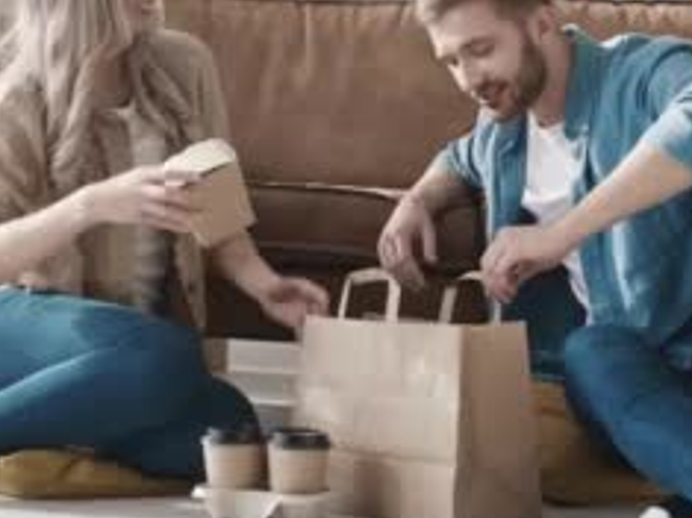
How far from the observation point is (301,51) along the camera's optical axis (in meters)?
4.09

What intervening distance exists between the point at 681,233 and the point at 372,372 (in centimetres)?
47

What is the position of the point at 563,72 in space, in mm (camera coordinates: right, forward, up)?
(305, 2767, 262)

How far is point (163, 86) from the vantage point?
2.98 meters

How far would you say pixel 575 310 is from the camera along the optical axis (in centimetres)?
297

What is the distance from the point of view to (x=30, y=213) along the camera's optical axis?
2946 mm

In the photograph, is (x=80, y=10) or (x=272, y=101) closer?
(x=80, y=10)

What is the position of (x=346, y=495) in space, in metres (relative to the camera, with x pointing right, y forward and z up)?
(0.00, 2.69, -0.32)

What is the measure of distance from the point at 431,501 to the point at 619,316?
1.30 feet

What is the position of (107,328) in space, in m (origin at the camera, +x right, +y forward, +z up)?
(-0.33, 2.80, -0.10)

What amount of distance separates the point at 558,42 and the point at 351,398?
22.7 inches

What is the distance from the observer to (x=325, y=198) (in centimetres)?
355

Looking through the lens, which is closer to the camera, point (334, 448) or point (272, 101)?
point (334, 448)

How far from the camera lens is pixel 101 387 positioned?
2.76 meters

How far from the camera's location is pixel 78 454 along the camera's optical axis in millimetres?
2883

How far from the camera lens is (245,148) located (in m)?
4.03

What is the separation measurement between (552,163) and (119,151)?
0.65 m

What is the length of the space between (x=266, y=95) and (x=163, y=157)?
1.13 metres

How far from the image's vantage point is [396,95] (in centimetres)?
399

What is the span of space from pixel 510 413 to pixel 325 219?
1.01 metres

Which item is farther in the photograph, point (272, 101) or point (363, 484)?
point (272, 101)
